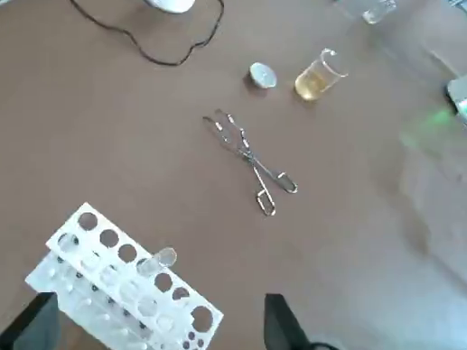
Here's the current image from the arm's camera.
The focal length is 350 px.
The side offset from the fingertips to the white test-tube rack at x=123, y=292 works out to 6.3 cm to the left.
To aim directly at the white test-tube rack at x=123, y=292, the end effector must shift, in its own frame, down.
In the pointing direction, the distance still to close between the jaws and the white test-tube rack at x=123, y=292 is 23.1 cm.
